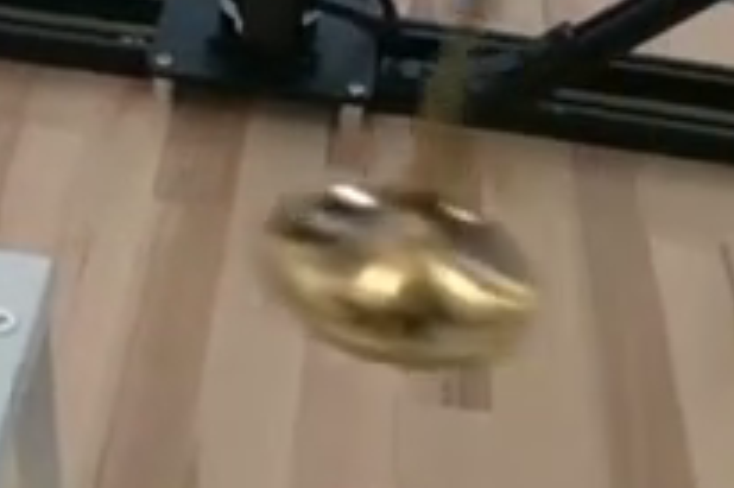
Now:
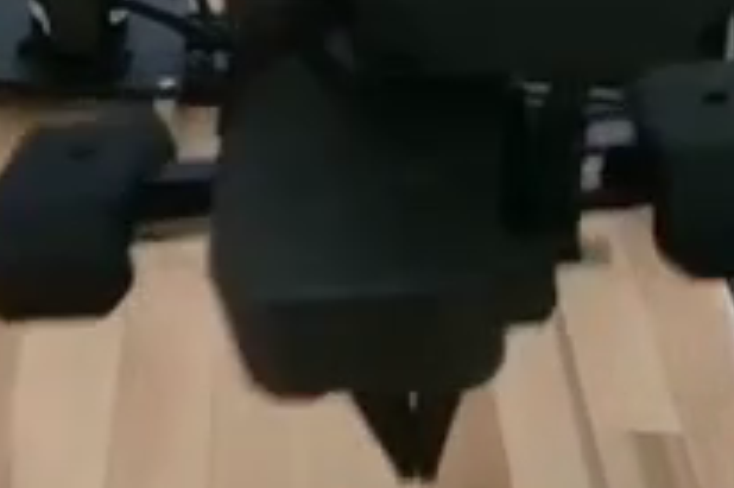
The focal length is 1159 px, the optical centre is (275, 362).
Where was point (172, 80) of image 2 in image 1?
[362, 86]
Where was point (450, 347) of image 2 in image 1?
moved
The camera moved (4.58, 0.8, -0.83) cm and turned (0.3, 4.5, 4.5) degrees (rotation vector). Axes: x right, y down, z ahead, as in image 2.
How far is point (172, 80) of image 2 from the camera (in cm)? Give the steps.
Same point in image 1: (362, 86)
Lens distortion: small
Without the rotation = (362, 86) rotated by (-0.3, -4.5, -4.5) degrees = (249, 91)
Disparity in x = 249 - 172 = 77 px
Pixels from centre = 249 - 275 = -26 px
Depth = (focal length * move right - pixels from centre * move ahead) / disparity = (1159 * 4.58 - (-26) * (-0.83)) / 77 = (5308.22 - 21.58) / 77 = 5286.64 / 77 = 68.7 cm
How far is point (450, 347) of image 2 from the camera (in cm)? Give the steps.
Same point in image 1: it moved, so can't triangulate
Estimated depth: about 20.9 cm
